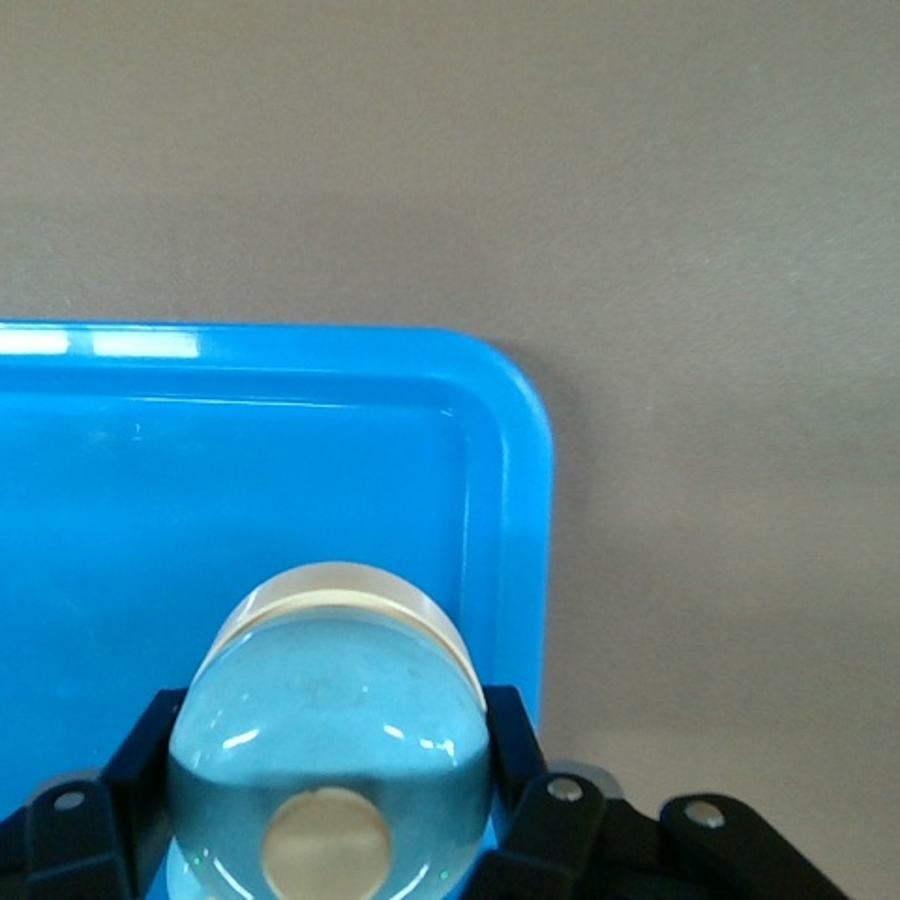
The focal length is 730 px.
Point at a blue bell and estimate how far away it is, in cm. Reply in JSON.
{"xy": [330, 722], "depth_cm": 11.5}
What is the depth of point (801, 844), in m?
0.237
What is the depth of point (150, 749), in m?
0.129
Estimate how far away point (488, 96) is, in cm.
22.4
